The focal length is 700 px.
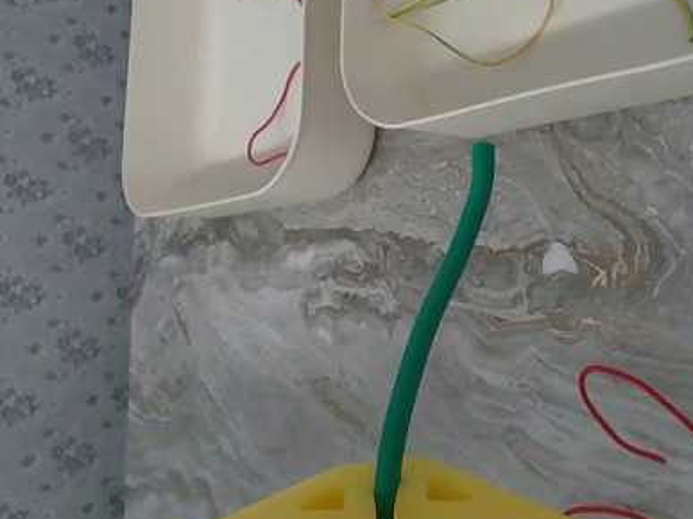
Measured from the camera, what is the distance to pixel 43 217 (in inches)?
30.50

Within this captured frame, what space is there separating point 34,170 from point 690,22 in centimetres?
67.8

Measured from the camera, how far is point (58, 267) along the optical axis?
0.78m

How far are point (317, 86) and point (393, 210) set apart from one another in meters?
0.10

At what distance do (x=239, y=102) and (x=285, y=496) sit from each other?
0.57 m

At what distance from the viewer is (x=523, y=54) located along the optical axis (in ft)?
1.28

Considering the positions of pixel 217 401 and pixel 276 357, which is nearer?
pixel 276 357

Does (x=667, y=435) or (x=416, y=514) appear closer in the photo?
(x=416, y=514)

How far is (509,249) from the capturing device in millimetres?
397

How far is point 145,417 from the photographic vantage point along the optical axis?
71.9 centimetres

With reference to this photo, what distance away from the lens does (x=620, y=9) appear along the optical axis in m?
0.35

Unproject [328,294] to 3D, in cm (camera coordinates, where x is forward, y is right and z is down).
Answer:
(51.6, -1.3, 2.5)

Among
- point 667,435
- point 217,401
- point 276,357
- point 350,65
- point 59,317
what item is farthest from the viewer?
point 59,317

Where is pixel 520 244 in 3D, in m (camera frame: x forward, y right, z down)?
(0.392, 0.098, -0.009)

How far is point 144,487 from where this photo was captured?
0.71m

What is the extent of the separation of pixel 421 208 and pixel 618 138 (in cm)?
13.8

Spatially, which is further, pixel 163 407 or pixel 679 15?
pixel 163 407

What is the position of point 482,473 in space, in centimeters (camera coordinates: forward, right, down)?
(40.2, 7.8, 12.2)

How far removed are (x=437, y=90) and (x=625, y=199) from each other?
0.14m

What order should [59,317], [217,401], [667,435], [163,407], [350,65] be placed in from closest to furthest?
[667,435], [350,65], [217,401], [163,407], [59,317]

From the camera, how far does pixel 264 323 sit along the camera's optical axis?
57.5 cm

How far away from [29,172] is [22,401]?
9.61 inches

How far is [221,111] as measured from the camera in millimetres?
644
